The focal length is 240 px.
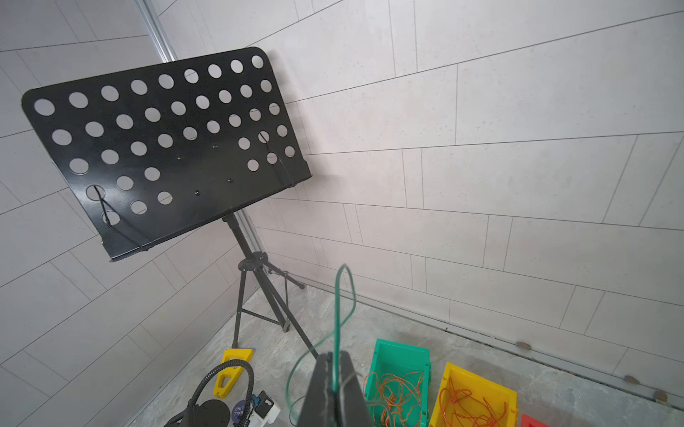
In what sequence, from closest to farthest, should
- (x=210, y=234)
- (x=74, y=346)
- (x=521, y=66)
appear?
(x=521, y=66) < (x=74, y=346) < (x=210, y=234)

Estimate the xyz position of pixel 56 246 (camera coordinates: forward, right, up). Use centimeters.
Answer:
(57.8, -66.6, -4.4)

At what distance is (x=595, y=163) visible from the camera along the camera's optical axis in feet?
1.135

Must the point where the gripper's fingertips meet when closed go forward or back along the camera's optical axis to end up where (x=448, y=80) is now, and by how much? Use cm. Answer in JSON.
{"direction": "forward", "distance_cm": 28.7}

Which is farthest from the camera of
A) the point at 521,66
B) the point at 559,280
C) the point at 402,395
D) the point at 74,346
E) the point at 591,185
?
the point at 74,346

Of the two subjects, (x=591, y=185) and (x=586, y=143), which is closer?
(x=586, y=143)

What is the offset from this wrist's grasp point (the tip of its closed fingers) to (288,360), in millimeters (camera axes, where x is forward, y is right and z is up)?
(602, -127, -316)

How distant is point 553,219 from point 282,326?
2.309 feet

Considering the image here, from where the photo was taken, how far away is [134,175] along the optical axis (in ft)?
1.374

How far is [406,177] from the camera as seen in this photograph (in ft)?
1.697

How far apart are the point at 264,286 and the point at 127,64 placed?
0.662 m

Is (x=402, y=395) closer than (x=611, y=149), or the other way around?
(x=611, y=149)

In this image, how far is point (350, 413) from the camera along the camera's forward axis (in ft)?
0.206

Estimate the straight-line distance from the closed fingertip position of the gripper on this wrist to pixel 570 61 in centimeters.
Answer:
44.2

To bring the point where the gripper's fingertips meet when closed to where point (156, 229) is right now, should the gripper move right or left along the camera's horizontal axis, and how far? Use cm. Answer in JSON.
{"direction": "left", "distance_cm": 32.2}

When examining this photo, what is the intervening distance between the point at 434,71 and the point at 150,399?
1.056 meters

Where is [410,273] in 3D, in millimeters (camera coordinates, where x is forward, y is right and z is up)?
(664, 219, -124)

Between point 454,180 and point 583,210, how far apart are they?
194 mm

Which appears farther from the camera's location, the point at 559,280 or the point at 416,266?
the point at 416,266

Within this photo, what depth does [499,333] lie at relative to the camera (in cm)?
60.4

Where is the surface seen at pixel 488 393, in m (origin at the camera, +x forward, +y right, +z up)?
(0.476, 0.313, -0.311)

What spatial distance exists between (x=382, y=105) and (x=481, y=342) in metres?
0.590

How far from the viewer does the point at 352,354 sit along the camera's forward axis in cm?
66.1

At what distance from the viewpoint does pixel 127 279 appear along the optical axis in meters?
0.697

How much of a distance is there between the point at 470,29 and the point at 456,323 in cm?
62.7

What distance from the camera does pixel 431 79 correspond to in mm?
393

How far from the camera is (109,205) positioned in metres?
0.408
